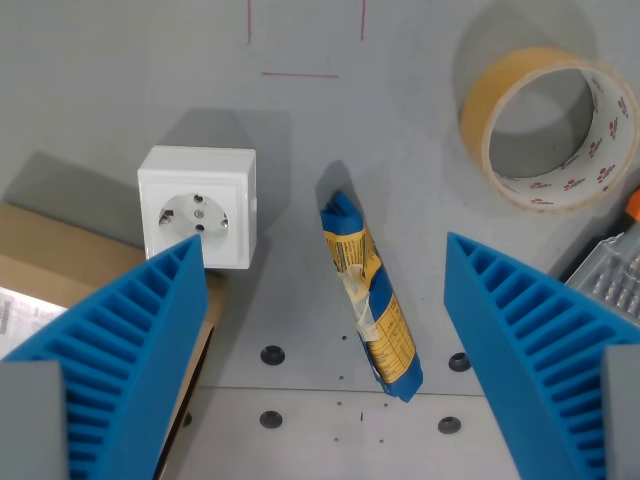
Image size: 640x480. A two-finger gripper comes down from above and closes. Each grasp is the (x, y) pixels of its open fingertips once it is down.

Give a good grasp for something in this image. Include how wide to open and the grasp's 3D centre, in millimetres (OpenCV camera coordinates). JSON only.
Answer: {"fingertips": [[335, 306], [407, 282]], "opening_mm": 52, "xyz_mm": [33, 33, 412]}

